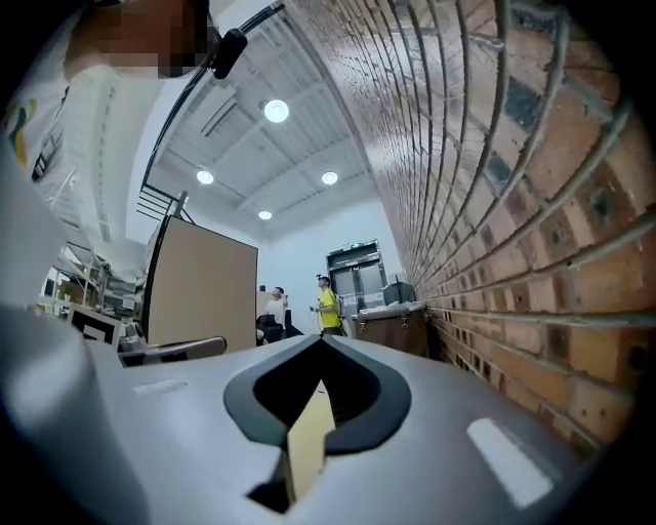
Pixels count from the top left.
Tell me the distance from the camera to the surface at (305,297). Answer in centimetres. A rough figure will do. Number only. 529
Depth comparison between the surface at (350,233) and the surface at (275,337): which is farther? surface at (350,233)
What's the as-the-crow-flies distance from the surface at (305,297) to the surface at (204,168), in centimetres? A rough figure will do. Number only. 560
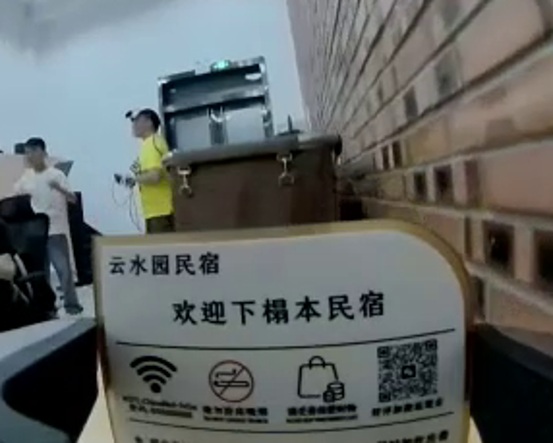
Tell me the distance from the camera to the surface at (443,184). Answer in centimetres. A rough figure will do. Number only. 32
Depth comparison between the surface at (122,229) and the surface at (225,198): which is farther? surface at (122,229)
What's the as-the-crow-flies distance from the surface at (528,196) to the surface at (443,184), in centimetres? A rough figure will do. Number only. 15
